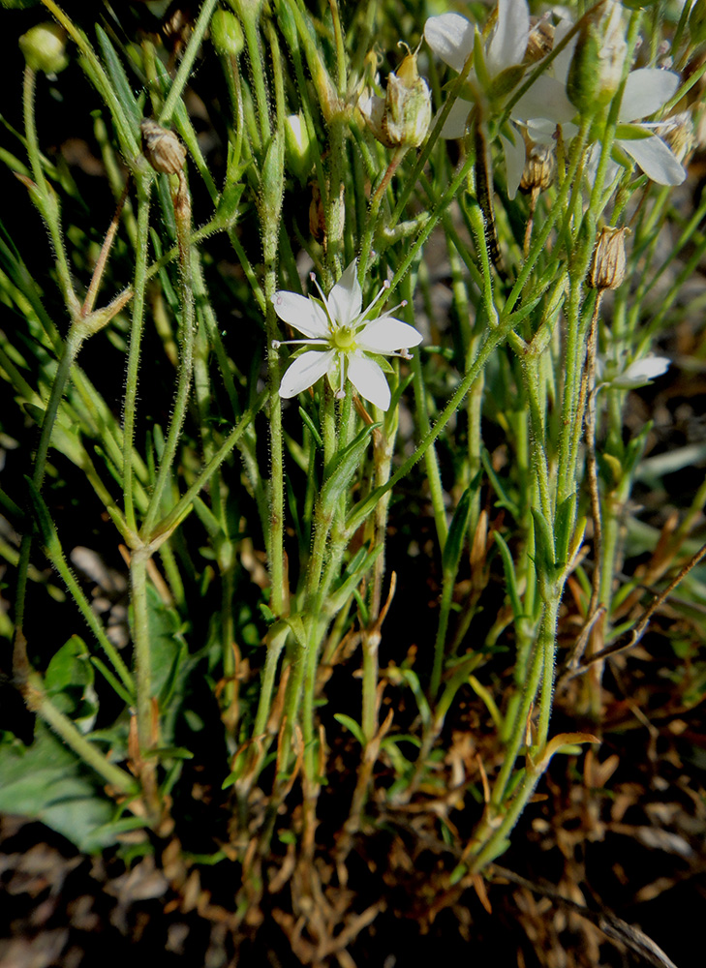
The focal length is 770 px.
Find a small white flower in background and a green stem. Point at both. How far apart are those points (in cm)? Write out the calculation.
Small white flower in background: pixel (342, 339), depth ≈ 5.3 cm
Green stem: pixel (184, 352), depth ≈ 5.3 cm
Difference in the image plane ≈ 1.1 cm
Depth difference = 5.3 − 5.3 = 0.0 cm
Straight-line distance = √(difference in the image plane² + depth difference²) = √(1.1² + 0.0²) = 1.1 cm
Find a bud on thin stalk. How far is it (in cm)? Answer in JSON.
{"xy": [400, 107], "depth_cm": 4.6}
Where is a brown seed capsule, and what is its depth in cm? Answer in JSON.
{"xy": [608, 259], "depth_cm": 5.0}
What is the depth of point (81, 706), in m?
0.071
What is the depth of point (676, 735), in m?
0.089
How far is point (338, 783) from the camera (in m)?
0.082
